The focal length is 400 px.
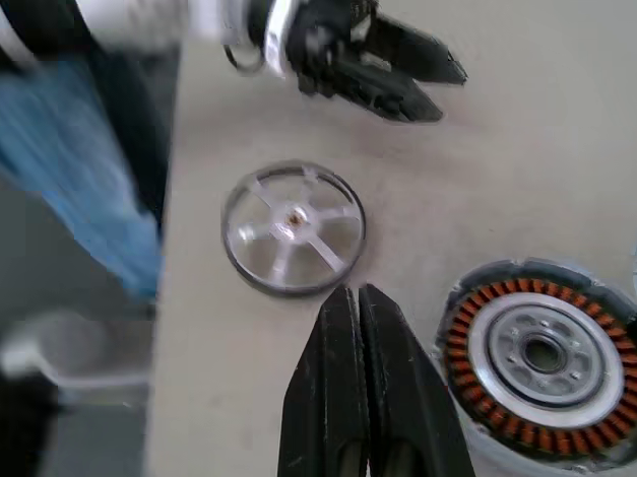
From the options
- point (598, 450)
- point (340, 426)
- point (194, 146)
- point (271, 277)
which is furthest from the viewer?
point (194, 146)

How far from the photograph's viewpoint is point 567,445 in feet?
0.491

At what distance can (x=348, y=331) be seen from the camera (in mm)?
79

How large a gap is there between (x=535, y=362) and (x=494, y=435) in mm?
35

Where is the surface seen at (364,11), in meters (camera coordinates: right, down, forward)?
(0.028, -0.137, 0.239)

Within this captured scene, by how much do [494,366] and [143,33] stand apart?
0.278 meters

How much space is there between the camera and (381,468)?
6.4 cm

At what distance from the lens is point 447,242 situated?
0.238m

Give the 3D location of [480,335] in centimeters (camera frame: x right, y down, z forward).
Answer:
(7.1, 4.2, 17.6)

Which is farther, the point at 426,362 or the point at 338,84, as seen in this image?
the point at 338,84

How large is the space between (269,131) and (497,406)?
0.247 meters

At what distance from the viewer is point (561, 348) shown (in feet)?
0.551

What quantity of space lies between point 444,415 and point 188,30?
0.941ft

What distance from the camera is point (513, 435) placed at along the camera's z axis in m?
0.156

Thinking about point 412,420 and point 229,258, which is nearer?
point 412,420

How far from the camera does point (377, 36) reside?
0.843 ft

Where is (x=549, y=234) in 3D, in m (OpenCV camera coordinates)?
(0.133, -0.002, 0.231)

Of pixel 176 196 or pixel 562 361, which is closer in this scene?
pixel 562 361

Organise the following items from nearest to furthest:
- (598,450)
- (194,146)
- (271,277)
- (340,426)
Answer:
1. (340,426)
2. (598,450)
3. (271,277)
4. (194,146)

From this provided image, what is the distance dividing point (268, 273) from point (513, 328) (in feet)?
0.427

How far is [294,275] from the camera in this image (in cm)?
23.2

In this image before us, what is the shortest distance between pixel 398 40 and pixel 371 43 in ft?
0.058

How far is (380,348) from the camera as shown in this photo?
73mm
